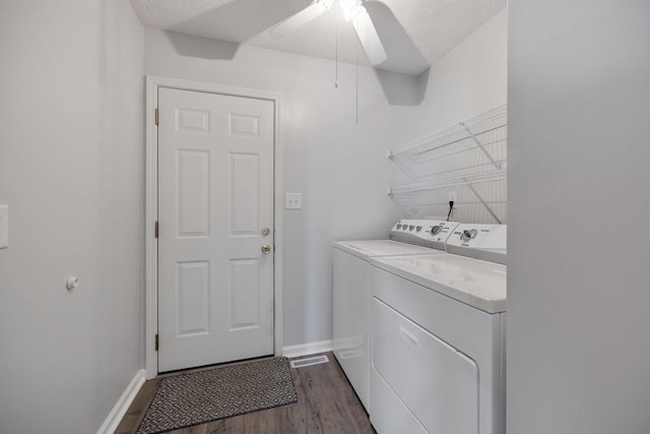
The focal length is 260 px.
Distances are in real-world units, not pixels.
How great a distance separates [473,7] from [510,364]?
78.9 inches

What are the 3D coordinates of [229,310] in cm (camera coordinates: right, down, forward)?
(-73, 71, 194)

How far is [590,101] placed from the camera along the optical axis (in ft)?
1.35

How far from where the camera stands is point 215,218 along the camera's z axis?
192 centimetres

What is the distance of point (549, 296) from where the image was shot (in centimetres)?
47

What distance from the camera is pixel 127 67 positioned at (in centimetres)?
156

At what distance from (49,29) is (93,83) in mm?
287

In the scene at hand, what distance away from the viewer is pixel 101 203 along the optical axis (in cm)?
128

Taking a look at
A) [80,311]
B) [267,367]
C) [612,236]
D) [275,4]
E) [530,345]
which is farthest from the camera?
[267,367]

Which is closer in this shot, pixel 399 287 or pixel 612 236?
pixel 612 236

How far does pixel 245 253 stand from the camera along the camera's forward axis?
1981mm

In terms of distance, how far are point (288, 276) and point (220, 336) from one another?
66cm

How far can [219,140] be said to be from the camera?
6.29 feet

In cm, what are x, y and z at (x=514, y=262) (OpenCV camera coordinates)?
(40, 10, 54)

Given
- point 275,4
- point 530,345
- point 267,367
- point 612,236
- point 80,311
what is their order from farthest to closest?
point 267,367, point 275,4, point 80,311, point 530,345, point 612,236

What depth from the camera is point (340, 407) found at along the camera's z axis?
4.97 feet

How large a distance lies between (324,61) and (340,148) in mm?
734

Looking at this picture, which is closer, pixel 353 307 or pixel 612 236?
pixel 612 236

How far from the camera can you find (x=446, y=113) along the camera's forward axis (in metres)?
2.07

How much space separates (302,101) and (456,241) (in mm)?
1573

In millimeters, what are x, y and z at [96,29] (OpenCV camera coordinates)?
(-1089, -892, 1224)

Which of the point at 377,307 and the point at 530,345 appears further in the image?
the point at 377,307

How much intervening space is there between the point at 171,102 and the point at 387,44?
1.65m
